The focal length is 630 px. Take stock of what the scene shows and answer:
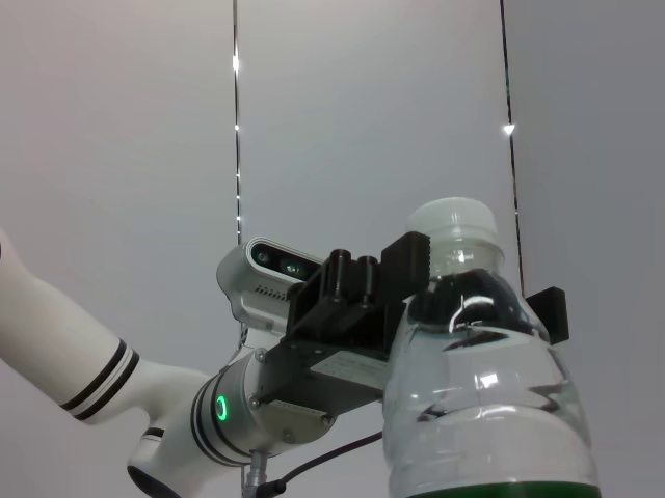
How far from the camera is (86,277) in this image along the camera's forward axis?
2.485 ft

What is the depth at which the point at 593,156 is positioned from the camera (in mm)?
766

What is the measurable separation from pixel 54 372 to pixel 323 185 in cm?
49.1

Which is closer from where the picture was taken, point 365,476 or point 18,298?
point 18,298

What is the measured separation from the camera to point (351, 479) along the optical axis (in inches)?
31.95

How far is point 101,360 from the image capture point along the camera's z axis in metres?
0.439

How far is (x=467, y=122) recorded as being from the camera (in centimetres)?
92.0

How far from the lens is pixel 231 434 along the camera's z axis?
39.9cm

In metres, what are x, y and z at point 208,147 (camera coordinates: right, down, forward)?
(-0.170, -0.134, 0.819)

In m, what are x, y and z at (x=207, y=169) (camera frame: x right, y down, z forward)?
(-0.170, -0.105, 0.815)

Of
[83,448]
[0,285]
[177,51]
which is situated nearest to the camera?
[0,285]

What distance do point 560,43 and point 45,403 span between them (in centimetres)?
77.5

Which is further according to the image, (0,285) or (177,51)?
(177,51)

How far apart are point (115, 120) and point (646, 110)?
24.40 inches

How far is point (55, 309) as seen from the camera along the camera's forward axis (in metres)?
0.433

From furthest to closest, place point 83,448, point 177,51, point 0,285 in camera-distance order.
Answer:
point 177,51, point 83,448, point 0,285

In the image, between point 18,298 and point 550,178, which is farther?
point 550,178

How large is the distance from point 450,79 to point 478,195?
0.577 ft

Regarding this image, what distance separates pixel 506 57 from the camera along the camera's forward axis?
0.951 meters

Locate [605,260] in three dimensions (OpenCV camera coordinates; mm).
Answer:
(313, 12, 746)

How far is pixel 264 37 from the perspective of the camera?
2.827 feet

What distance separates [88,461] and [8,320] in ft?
1.245

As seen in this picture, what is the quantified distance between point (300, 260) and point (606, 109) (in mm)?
495
